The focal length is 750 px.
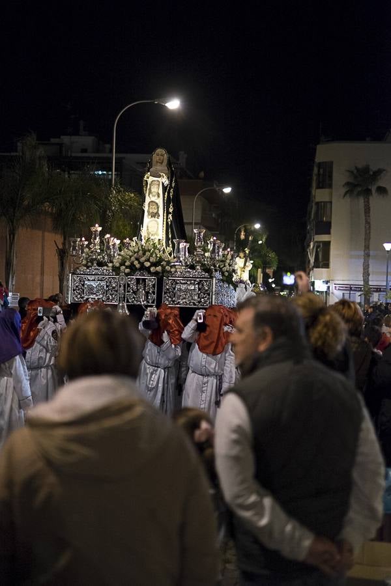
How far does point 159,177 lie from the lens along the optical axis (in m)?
15.8

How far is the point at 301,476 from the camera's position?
9.92 ft

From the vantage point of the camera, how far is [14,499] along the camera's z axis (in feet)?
7.59

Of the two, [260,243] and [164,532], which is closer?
[164,532]

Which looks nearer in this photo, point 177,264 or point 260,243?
point 177,264

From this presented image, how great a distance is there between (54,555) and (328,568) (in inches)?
49.9

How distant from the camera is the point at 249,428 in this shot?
118 inches

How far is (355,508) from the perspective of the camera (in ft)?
10.5

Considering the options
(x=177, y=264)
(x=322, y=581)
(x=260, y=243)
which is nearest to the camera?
(x=322, y=581)

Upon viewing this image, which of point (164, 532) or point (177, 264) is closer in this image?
point (164, 532)

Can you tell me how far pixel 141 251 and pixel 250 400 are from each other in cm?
1083

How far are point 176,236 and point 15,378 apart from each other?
8.09 meters

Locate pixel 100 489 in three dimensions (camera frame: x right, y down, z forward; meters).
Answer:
(-0.29, 0.60, 2.28)

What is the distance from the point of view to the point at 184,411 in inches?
132

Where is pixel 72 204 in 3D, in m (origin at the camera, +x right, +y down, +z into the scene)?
(-3.76, -2.71, 22.75)

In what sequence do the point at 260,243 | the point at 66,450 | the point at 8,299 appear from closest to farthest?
the point at 66,450
the point at 8,299
the point at 260,243

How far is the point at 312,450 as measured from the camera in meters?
3.04

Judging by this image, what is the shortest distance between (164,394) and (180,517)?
9.29 m

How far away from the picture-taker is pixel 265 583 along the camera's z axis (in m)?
3.10

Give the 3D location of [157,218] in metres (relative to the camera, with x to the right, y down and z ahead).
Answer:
(-0.80, -1.56, 15.67)

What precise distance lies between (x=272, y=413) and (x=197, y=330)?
304 inches

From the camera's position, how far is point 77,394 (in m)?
2.32

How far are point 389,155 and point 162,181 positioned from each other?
4744 cm
